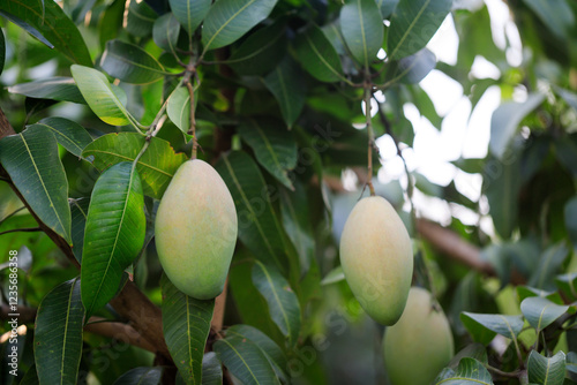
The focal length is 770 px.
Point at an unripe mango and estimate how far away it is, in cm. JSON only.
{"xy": [196, 231], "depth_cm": 66.9}
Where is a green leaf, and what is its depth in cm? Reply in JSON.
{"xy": [111, 233], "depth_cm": 66.7}
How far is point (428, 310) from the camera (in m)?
0.868
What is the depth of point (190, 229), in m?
0.668
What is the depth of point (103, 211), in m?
0.667
